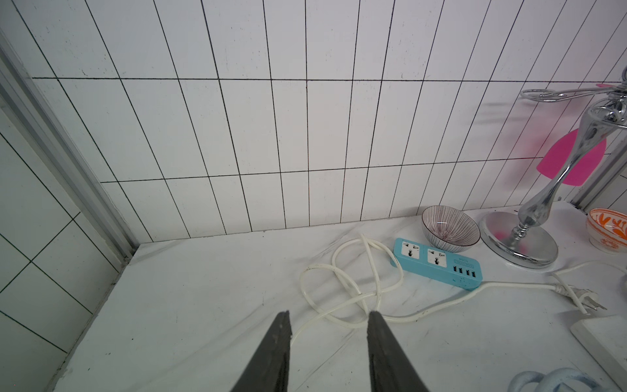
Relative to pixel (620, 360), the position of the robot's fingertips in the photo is higher.
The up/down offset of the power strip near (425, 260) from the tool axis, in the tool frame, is 20 cm down.
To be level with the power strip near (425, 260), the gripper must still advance 26 cm.
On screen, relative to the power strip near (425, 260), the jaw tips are lower.
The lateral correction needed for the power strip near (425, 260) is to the right.
